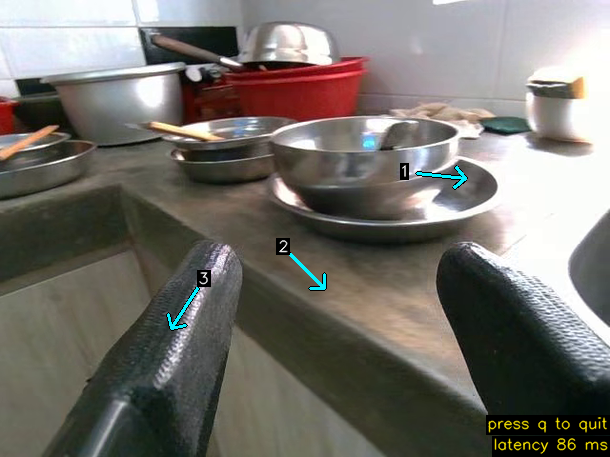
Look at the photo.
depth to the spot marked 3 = 0.063 m
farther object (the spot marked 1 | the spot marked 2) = The spot marked 1
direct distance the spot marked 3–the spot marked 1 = 0.317 m
